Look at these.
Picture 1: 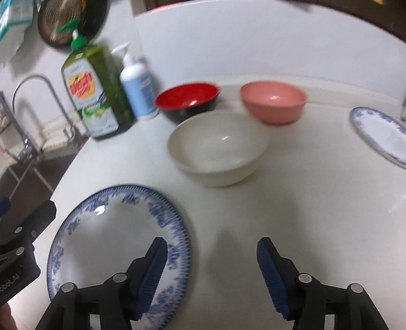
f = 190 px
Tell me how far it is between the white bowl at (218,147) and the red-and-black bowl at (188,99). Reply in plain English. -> They're about 14.8 cm apart.
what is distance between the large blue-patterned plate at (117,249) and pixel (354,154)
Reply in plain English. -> My estimate is 39.0 cm.
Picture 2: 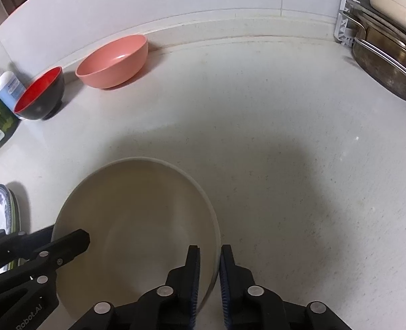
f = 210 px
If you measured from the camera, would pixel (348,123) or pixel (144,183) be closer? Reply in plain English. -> The nearer one is pixel (144,183).
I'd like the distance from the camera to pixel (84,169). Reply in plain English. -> It's 22.1 cm away.
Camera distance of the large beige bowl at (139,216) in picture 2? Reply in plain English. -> Close to 17.0 cm.
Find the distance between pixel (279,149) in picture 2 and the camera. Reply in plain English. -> It's about 19.8 cm away.
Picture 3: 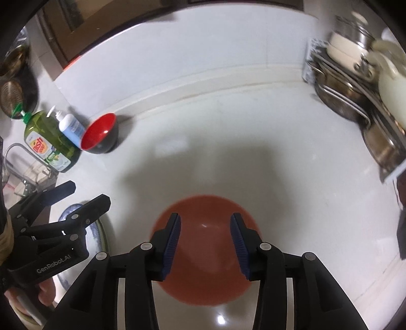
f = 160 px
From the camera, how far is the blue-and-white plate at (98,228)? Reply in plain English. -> Looks like 22.5 cm.
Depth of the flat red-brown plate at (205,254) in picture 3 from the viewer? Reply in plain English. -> Somewhere near 18.0 cm.
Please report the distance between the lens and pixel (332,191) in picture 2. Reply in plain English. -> Somewhere near 16.7 cm.
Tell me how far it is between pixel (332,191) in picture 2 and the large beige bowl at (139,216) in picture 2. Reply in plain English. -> Roughly 18.0 cm.
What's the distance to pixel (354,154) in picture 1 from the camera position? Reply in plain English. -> The camera is 25.1 cm from pixel (354,154) in picture 1.
